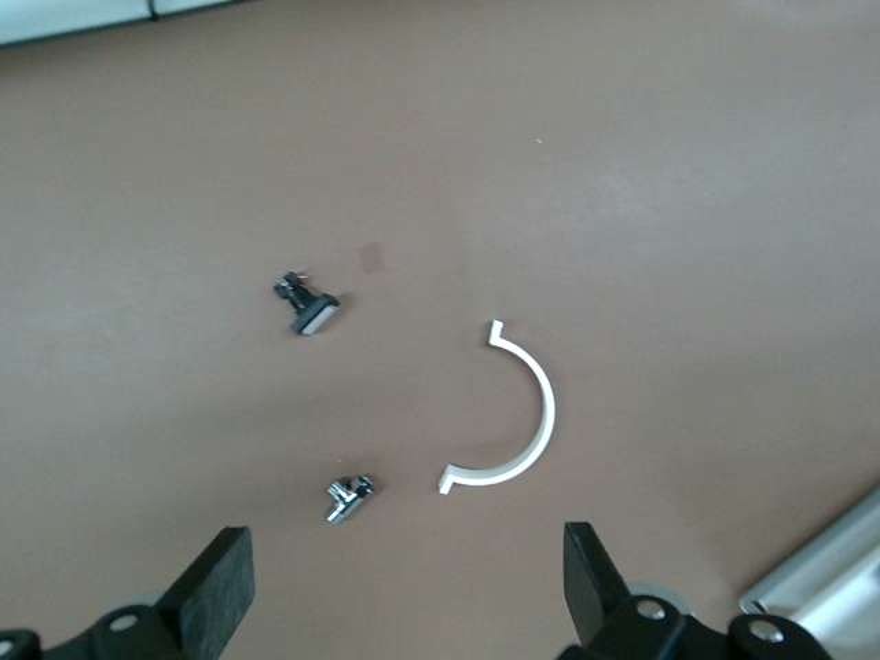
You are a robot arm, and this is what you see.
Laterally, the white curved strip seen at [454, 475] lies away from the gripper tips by 2.1cm right.
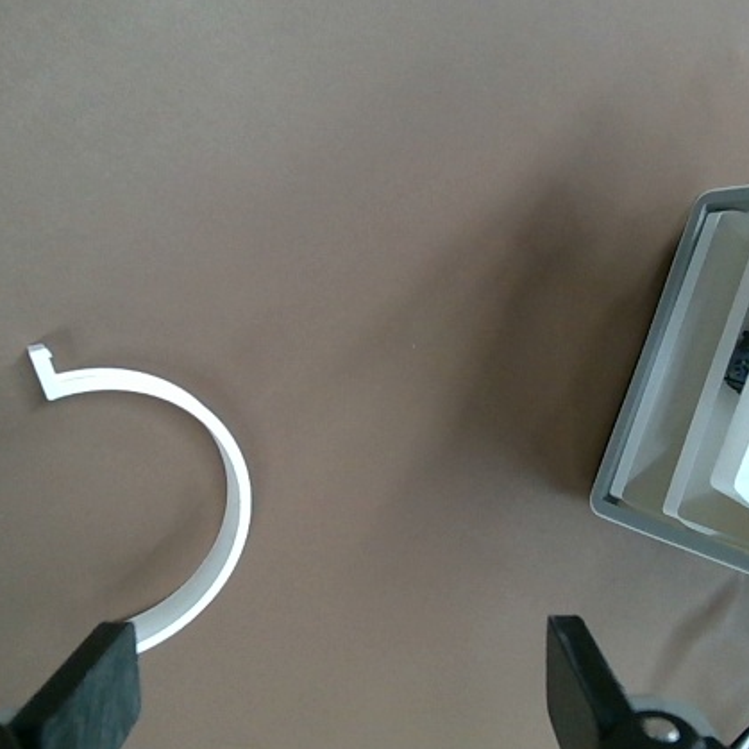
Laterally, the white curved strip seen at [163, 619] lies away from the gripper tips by 12.1cm left.
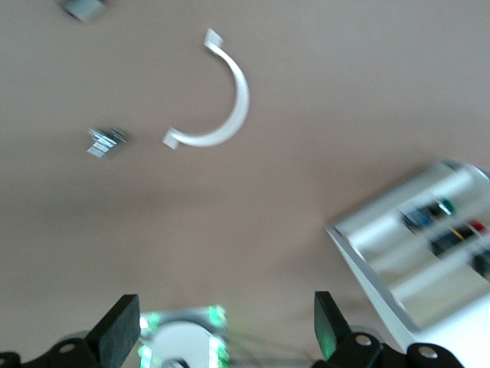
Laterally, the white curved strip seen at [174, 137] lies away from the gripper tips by 11.6cm left.
